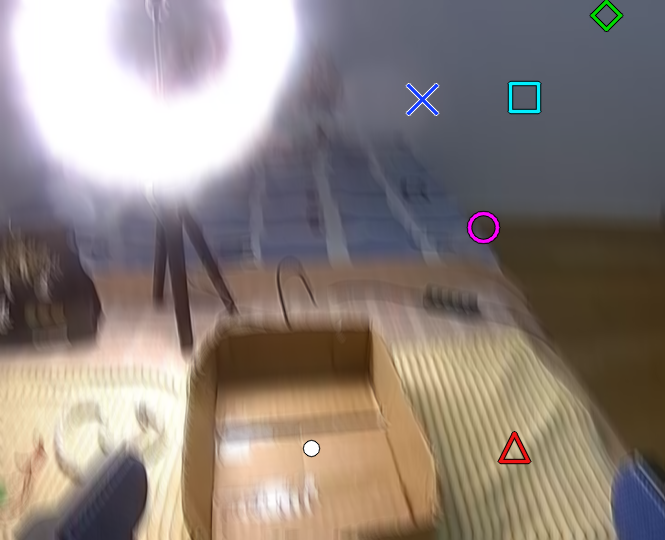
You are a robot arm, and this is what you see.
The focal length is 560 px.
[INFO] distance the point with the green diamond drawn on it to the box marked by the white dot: 1.93 m
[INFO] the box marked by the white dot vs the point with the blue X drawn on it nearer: The box marked by the white dot
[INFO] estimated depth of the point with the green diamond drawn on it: 1.72 m
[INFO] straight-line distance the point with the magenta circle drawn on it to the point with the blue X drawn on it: 0.51 m
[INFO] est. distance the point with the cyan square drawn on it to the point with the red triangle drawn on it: 1.66 m
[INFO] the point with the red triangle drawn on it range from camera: 0.47 m
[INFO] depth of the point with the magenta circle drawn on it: 1.99 m
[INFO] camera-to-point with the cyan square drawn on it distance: 1.85 m
